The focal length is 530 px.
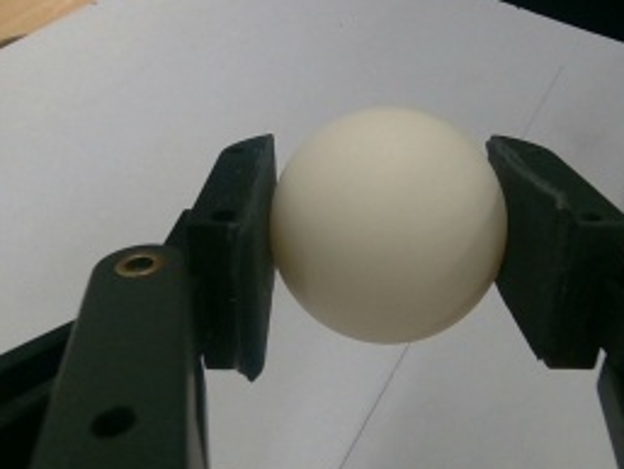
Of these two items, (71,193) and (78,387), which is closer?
(78,387)

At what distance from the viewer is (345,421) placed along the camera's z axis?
0.197 m

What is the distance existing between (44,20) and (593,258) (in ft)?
1.410

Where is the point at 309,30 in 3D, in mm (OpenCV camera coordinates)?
(-1, -143, 368)

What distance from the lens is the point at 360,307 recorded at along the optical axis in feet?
0.309

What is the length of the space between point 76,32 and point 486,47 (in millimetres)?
279

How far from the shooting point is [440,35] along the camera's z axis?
1.232 feet

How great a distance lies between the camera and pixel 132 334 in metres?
0.065

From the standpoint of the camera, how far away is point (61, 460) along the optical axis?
0.162ft

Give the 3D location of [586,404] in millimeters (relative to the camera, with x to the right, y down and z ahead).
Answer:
(110, 68, 204)

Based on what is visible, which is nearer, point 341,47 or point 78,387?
point 78,387

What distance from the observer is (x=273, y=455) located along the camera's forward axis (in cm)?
18.8

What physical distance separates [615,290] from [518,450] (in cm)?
14.0

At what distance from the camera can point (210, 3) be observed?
380mm

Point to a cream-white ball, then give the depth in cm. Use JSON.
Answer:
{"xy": [389, 222], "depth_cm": 9.1}

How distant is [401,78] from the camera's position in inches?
13.30

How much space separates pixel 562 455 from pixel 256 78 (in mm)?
258

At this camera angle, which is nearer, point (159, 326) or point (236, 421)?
point (159, 326)
